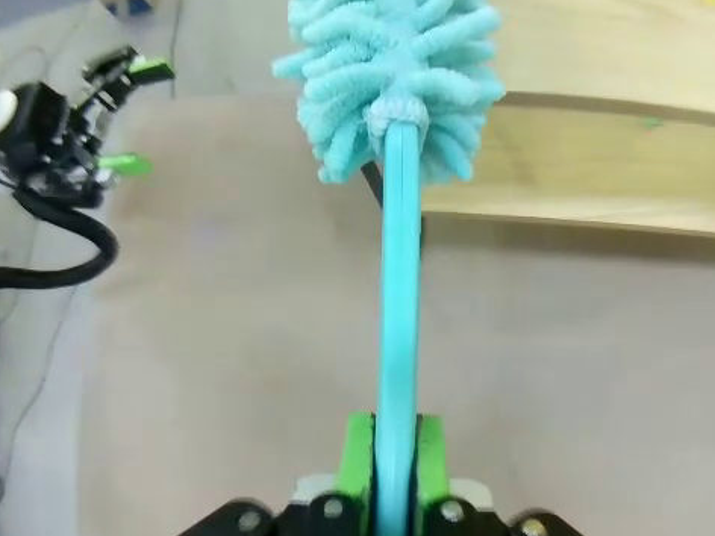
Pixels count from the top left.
The distance between the lens and pixel column 605, row 241 is 21.1 in.
The estimated depth of the handle seen at column 391, row 471 from the camera is 4.8 in.
The distance from the camera to pixel column 314, row 444 is 21.9 in.
Along the camera's viewing axis, pixel column 187, row 374 is 23.7 in out.
In this photo, of pixel column 306, row 453 and pixel column 165, row 38, the more distant one is pixel column 165, row 38.
The z-distance from the camera to pixel column 234, row 479 is 22.3 in.
